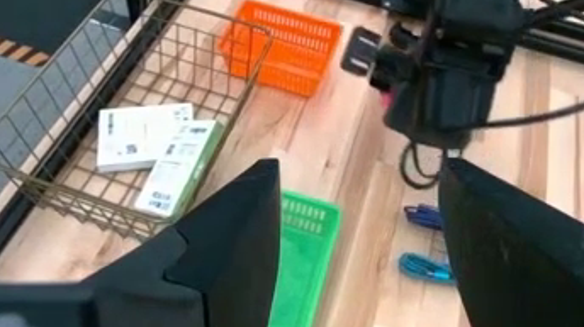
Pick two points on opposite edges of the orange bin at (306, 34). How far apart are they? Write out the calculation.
Actual size ≈ 15.5 cm
Edge pixels: (224, 32), (328, 62)
Apparent size = √((328 - 224)² + (62 - 32)²) = 108 px
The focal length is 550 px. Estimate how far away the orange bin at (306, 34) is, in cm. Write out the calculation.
Distance = focal length × actual size / apparent size = 550 × 15.5 / 108 = 78.9 cm
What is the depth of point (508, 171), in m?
0.727
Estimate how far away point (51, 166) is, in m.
0.644
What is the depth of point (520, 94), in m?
0.827
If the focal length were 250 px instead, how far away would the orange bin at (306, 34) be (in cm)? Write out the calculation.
Distance = focal length × actual size / apparent size = 250 × 15.5 / 108 = 35.9 cm
